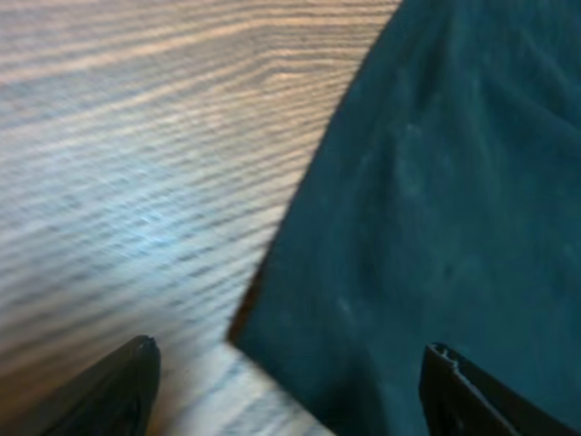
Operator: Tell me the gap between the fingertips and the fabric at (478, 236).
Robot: The fabric is 109 millimeters away.
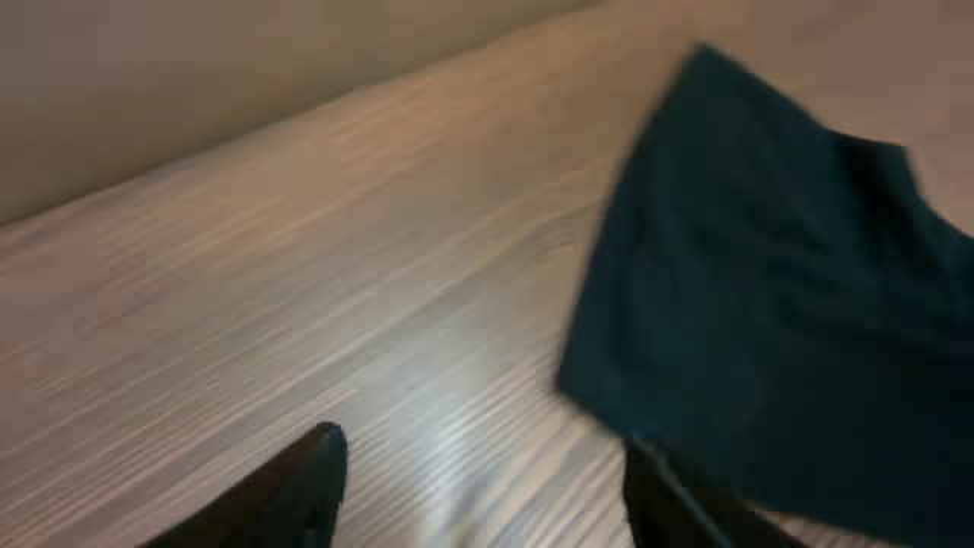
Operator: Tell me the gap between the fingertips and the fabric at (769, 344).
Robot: The fabric at (769, 344) is 283 millimeters away.
